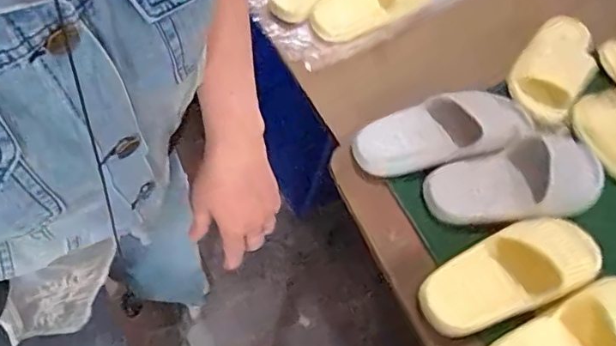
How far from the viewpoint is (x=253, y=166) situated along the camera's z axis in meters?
0.491

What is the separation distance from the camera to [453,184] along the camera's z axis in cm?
79.9

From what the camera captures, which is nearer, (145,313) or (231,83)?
(231,83)

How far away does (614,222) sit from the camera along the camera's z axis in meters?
0.904

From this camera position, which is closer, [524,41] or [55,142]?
[55,142]

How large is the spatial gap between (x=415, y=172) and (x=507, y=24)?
53.9 centimetres

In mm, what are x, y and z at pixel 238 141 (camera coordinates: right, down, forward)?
(-63, -28, 477)

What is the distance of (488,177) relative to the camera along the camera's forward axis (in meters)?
0.801

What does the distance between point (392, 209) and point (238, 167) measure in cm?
34.7

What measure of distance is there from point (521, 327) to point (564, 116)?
354 millimetres

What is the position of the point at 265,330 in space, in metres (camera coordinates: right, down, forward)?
(-0.110, 0.398, 1.353)

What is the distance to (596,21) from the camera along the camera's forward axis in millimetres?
1058

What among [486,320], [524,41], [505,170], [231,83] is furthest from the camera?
[524,41]

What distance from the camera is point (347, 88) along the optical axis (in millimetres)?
874

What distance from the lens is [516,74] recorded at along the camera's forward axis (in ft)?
3.063

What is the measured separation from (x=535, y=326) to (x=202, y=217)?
45.5cm

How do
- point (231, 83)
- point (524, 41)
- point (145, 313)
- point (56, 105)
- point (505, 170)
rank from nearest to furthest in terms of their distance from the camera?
point (56, 105) < point (231, 83) < point (505, 170) < point (524, 41) < point (145, 313)

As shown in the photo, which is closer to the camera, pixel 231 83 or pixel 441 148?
pixel 231 83

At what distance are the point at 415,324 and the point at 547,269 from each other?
176mm

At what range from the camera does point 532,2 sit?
1.166 meters

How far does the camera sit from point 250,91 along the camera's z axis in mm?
482

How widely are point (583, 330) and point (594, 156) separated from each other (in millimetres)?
294

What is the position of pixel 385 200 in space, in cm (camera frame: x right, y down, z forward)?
(10.8, 4.0, 78.1)
